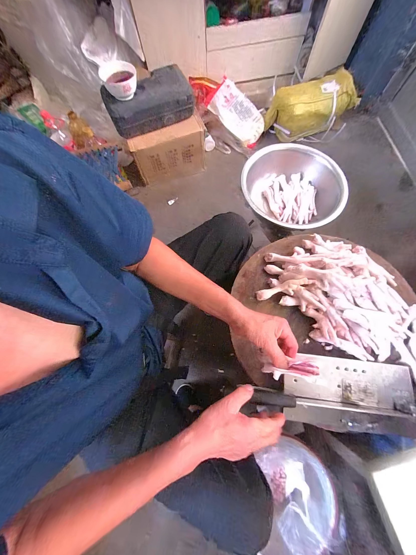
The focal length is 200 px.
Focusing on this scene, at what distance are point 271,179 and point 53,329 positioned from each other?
0.756m

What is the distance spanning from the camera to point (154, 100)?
79.0cm

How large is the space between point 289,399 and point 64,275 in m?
0.407

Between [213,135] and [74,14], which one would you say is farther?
[213,135]

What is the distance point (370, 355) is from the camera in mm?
437

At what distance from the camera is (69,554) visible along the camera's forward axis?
22.6 cm

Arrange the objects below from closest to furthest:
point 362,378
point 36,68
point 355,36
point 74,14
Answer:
point 362,378 < point 74,14 < point 36,68 < point 355,36

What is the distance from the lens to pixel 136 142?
82.7 cm

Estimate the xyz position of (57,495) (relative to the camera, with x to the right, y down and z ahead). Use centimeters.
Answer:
(-19.3, 27.9, 25.7)

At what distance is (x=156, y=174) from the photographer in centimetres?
96.3

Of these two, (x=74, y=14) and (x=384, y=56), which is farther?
(x=384, y=56)

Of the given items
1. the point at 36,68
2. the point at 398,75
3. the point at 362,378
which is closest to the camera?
the point at 362,378

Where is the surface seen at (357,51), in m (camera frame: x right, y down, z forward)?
(0.857, -1.296, 1.147)

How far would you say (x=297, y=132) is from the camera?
1.063 m

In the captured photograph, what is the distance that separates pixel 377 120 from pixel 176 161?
3.844ft

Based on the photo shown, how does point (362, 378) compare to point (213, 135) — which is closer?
point (362, 378)

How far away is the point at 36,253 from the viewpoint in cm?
15.8

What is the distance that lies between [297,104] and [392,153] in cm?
60.3

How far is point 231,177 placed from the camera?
1.104 m

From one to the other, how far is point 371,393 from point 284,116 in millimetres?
1210

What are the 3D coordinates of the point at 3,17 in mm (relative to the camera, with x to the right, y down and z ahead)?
(-778, -988, 761)

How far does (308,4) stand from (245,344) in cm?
147.5

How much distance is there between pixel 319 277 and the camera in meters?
0.460
